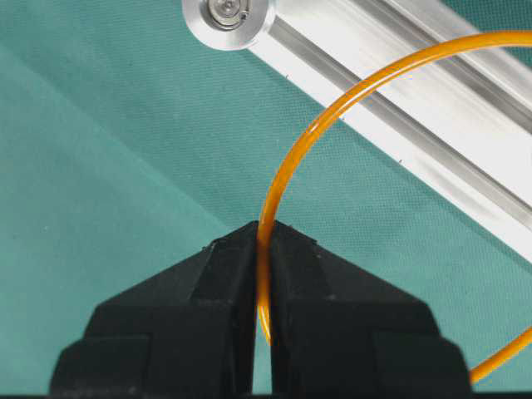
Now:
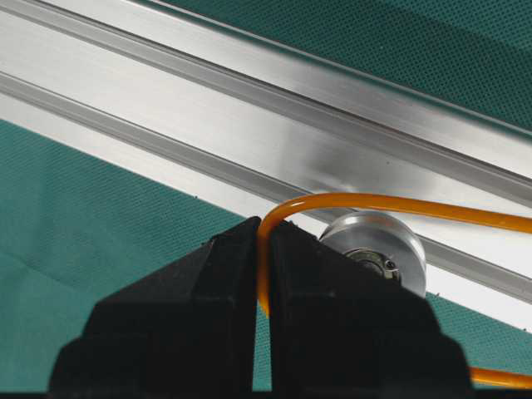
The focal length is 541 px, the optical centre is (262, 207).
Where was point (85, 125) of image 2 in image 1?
out of view
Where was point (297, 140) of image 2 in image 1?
out of view
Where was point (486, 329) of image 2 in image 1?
[324, 137]
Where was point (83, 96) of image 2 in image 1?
out of view
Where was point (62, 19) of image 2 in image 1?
out of view
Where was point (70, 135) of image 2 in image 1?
out of view
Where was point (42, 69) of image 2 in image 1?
out of view
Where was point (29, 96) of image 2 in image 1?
out of view
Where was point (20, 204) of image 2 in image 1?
out of view
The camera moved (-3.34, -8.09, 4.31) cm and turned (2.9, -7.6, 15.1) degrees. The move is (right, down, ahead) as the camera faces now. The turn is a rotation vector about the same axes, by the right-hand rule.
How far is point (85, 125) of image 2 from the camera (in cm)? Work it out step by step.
Match in image 1: out of view, so can't triangulate
Depth by eye ≈ 18.8 cm
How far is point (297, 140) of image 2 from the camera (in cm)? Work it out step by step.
Match in image 1: out of view, so can't triangulate
Depth by eye ≈ 16.8 cm
